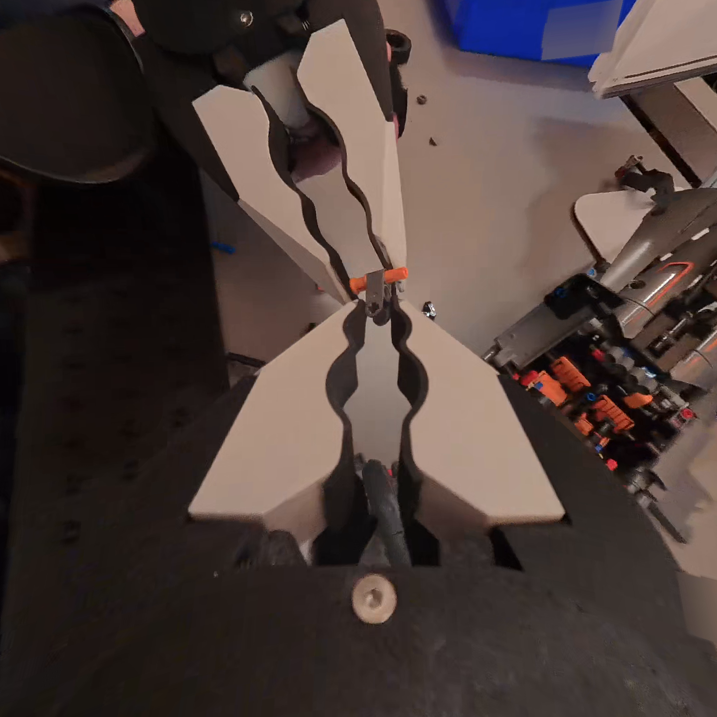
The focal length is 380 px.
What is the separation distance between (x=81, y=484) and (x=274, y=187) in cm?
16.7

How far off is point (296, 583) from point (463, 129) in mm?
431

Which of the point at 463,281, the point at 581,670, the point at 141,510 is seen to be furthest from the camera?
the point at 463,281

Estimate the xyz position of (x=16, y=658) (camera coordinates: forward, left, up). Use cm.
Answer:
(16.6, 13.6, -11.9)

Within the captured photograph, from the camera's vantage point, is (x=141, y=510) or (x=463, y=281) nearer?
(x=141, y=510)

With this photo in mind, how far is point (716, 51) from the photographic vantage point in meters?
0.18

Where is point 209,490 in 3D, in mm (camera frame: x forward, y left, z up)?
(70, 26, -23)

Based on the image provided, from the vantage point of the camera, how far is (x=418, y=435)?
0.08 meters

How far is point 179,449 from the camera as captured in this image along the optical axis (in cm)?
7.8

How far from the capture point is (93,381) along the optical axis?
8.26 inches

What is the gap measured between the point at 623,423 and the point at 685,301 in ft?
0.26

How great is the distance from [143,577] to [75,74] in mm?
273

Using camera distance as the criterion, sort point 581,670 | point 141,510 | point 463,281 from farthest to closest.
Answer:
1. point 463,281
2. point 141,510
3. point 581,670

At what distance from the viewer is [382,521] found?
19.2 cm

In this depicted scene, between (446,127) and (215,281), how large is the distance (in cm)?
28.1

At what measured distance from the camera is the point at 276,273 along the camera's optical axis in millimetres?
275

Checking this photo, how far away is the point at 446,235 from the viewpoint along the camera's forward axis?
12.23 inches

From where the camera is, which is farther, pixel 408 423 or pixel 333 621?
pixel 408 423

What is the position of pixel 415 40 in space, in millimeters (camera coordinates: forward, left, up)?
(422, -68, 379)

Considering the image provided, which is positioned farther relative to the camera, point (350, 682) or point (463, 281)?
point (463, 281)

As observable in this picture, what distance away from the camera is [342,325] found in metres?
0.12

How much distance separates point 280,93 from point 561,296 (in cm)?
15.8

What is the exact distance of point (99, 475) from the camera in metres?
0.19
